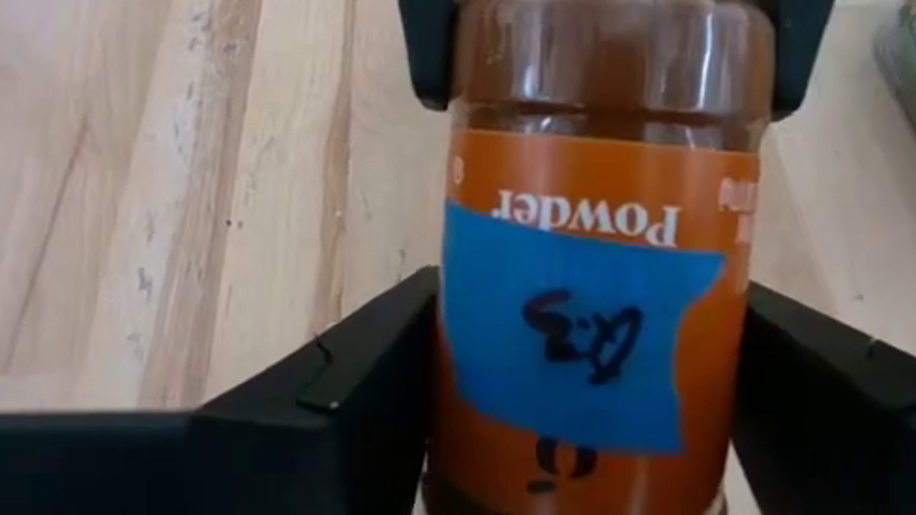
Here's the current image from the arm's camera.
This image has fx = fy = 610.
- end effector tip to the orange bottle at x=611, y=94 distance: 5 centimeters
